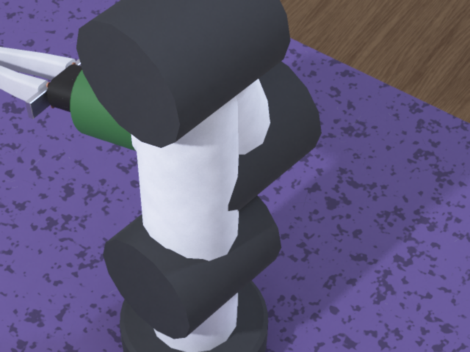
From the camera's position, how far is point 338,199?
4.216 ft

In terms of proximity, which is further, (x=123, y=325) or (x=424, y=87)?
(x=424, y=87)

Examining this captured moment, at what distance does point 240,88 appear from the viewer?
2.943 ft

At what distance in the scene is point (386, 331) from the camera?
1188mm

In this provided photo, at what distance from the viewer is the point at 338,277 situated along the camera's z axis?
48.24 inches

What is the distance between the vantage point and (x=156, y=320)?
1.075 metres

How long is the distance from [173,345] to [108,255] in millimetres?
112

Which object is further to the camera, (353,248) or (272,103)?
(353,248)

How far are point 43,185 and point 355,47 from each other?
44.38 inches

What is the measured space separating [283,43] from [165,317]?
0.273m

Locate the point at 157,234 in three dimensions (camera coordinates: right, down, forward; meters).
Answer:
(-0.060, 0.045, 1.018)

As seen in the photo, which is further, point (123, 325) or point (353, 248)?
point (353, 248)

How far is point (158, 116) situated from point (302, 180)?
17.62 inches

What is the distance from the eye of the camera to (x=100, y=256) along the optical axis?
1238 mm

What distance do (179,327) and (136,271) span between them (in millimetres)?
56

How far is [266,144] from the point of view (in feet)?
3.306

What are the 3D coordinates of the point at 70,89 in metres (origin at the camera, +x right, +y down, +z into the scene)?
(-0.138, -0.073, 1.101)

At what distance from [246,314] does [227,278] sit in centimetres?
11.8

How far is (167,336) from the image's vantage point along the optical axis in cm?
112.5

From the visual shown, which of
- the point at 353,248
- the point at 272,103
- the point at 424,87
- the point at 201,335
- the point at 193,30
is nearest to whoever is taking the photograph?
the point at 193,30

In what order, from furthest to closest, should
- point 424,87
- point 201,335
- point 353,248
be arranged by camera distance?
point 424,87 > point 353,248 > point 201,335

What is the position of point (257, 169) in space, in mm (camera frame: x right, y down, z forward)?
(17, -5, 1007)

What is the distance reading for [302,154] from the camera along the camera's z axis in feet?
3.454
